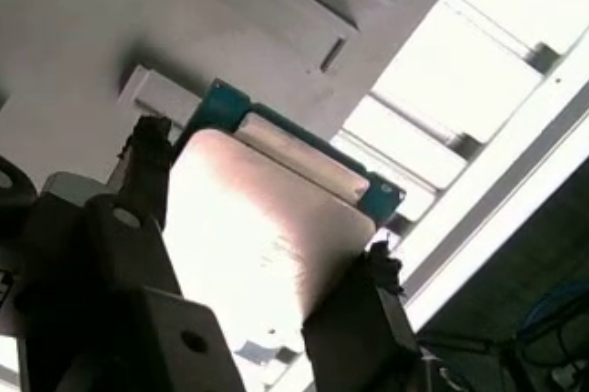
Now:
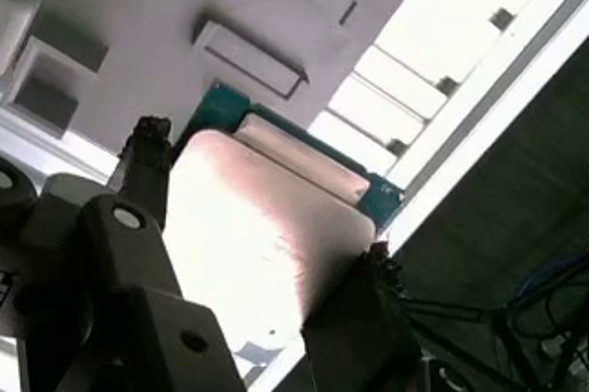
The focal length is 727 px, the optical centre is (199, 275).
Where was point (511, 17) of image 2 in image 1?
[557, 56]
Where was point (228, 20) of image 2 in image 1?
[167, 64]
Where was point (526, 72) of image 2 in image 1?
[574, 129]
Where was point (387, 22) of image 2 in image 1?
[387, 64]
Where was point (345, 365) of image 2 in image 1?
on the gripper
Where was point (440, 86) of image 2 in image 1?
[458, 147]
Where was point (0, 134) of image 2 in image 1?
out of view
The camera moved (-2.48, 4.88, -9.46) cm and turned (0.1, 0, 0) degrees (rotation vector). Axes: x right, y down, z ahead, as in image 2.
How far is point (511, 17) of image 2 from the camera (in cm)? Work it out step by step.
In image 1: (557, 56)
Lens distortion: small
Corrected for the turn = (557, 56) rotated by (-0.1, 0, 0) degrees = (557, 57)
Parallax in x = 557 - 511 = 46 px
Pixels from centre = 557 - 199 = 358 px
Depth = (focal length × move right - pixels from centre × move ahead) / parallax = (727 × (-2.48) - 358 × (-9.46)) / 46 = (-1802.96 - (-3386.68)) / 46 = 1583.72 / 46 = 34.4 cm
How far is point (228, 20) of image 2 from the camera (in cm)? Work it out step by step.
In image 1: (167, 64)
Lens distortion: small
Corrected for the turn = (167, 64) rotated by (-0.1, 0, 0) degrees = (167, 65)
Parallax in x = 167 - 228 = -61 px
Pixels from centre = 167 - 199 = -32 px
Depth = (focal length × move right - pixels from centre × move ahead) / parallax = (727 × (-2.48) - (-32) × (-9.46)) / (-61) = (-1802.96 - 302.72) / (-61) = -2105.68 / (-61) = 34.5 cm
